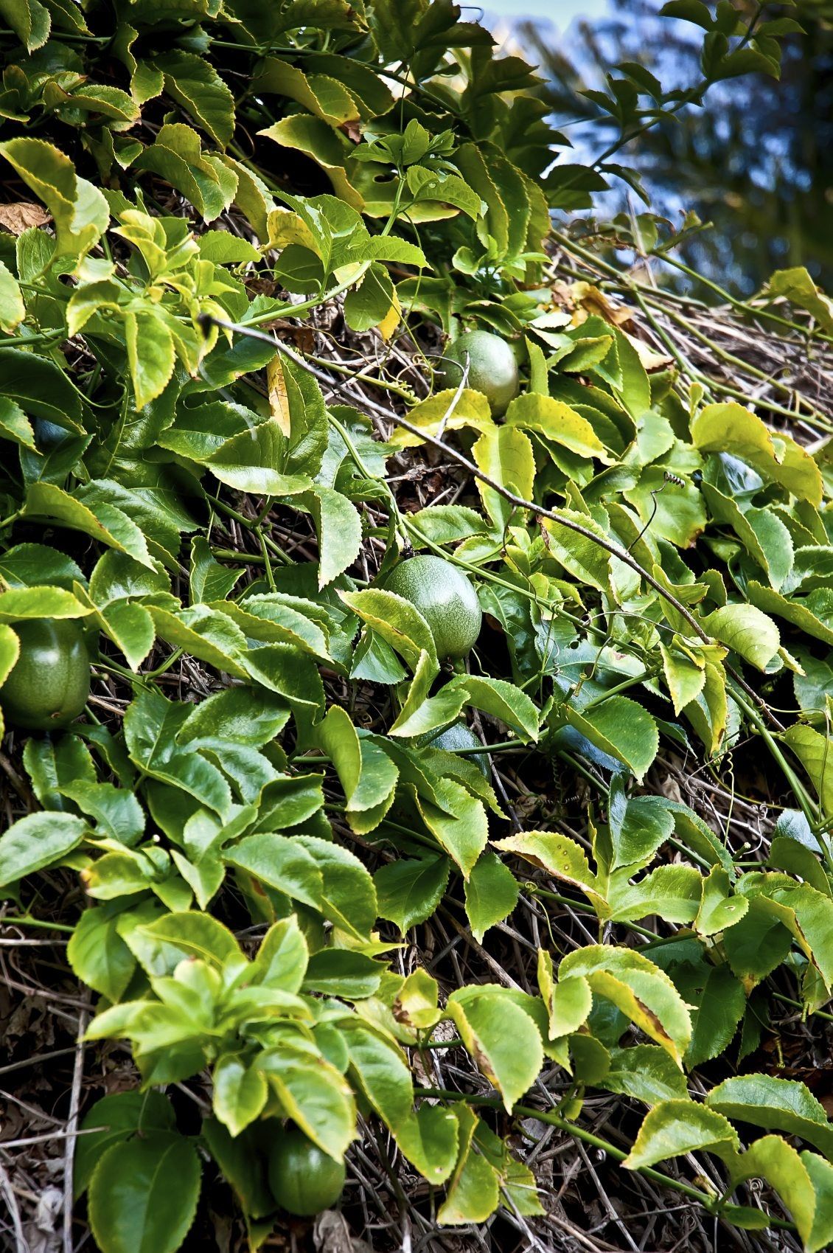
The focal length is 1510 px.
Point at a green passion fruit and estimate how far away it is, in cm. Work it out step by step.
Pixel: (440, 602)
Opposite edges: (408, 559), (472, 643)
Apparent size = sqrt((472 - 408)^2 + (643 - 559)^2) = 106 px
Real size: about 6.4 cm
Distance = focal length * real size / apparent size = 1510 * 6.4 / 106 = 91.2 cm
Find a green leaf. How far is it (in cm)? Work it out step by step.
Pixel: (499, 1038)
Opposite edges: (469, 987), (526, 1088)
Apparent size = sqrt((526 - 469)^2 + (1088 - 987)^2) = 116 px
Real size: about 5.9 cm
Distance = focal length * real size / apparent size = 1510 * 5.9 / 116 = 76.8 cm
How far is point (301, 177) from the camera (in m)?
1.17
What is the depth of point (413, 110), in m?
1.17
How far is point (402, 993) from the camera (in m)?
0.79
